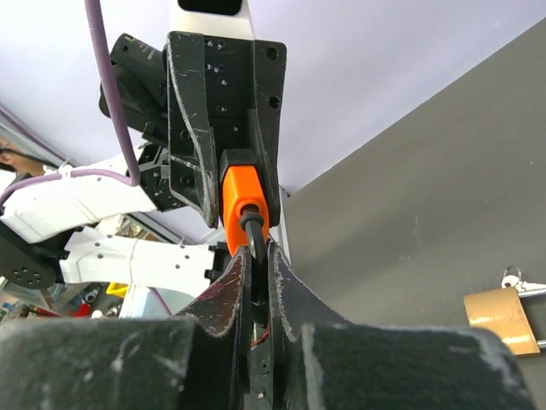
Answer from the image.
Query: What depth would a depth sensor at the camera report for point (123,48)? Give it in m.
Result: Point (123,48) sits about 0.269 m away.
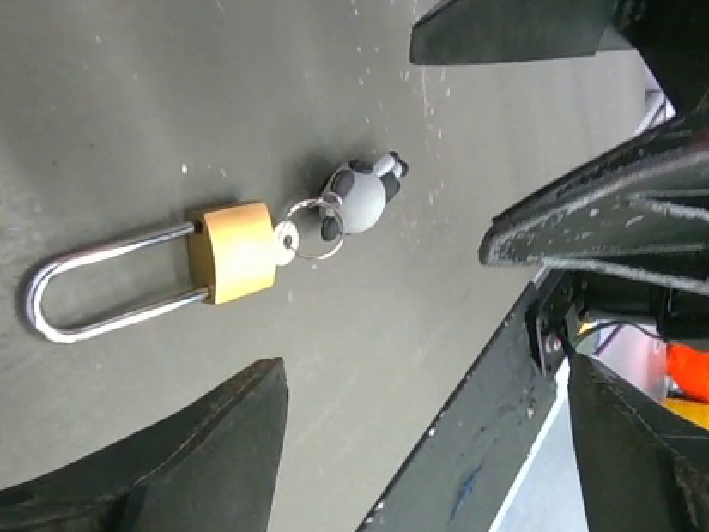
Query: What depth would a depth sensor at the camera report for point (36,259)? Give it in m.
Result: Point (36,259) sits about 0.181 m away.
